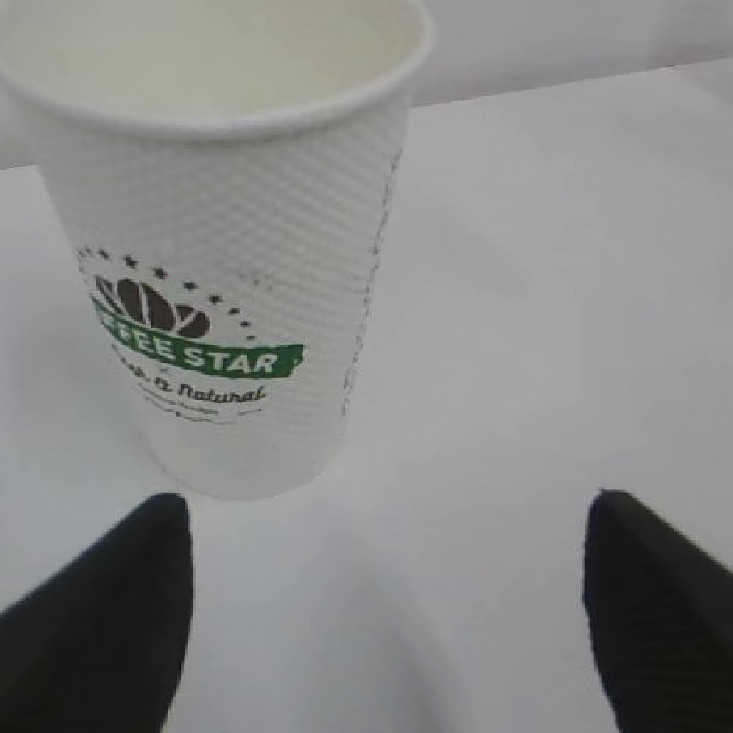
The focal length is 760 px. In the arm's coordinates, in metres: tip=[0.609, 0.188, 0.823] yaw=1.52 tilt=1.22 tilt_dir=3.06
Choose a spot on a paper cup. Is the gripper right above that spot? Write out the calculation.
Paper cup: at (221, 265)
Going straight down, the gripper lands at: (362, 732)
Error right in the image ≈ -0.032 m
Error up in the image ≈ 0.045 m
Image right, in the arm's axes = (cos(yaw), sin(yaw)) = (cos(1.52), sin(1.52)) = (0.051, 0.999)
Image up, in the arm's axes = (-sin(yaw), cos(yaw)) = (-0.999, 0.051)
Move = error right × image right + error up × image up = -0.032 × (0.051, 0.999) + 0.045 × (-0.999, 0.051) = (-0.047, -0.030) m
Target = tip + move = (0.609, 0.188) + (-0.047, -0.030) = (0.562, 0.158) m
Length of the move = √((-0.047)² + (-0.030)²) = 0.056 m
Lined up (within 0.02 m)? 0.056 ≥ 0.02, so no
